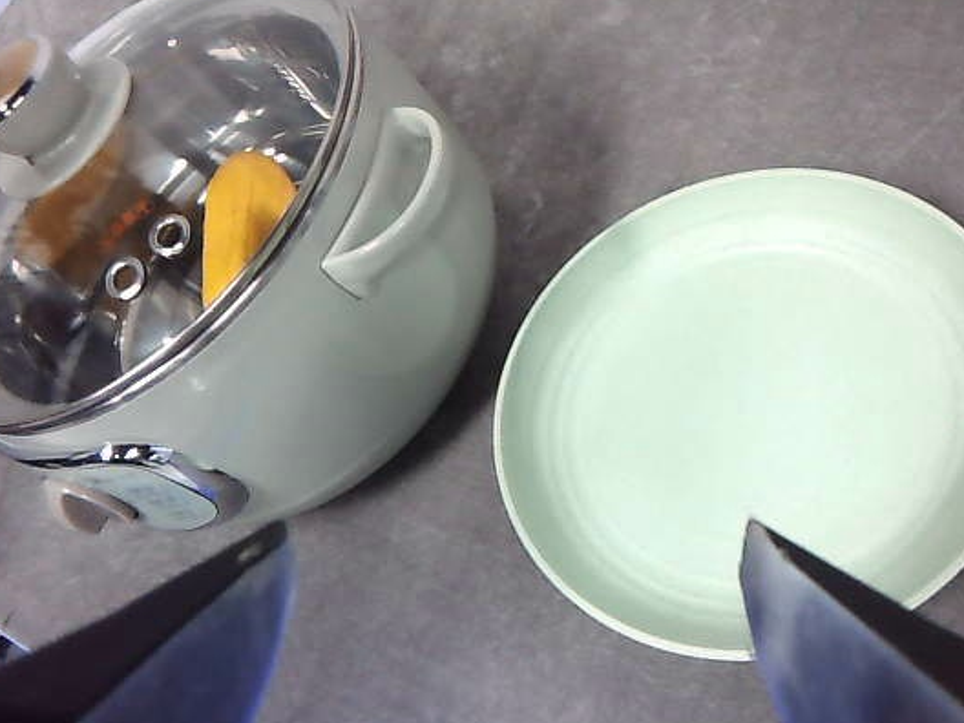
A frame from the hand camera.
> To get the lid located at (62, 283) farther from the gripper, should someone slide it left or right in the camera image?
left
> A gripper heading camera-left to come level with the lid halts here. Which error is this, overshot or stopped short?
stopped short
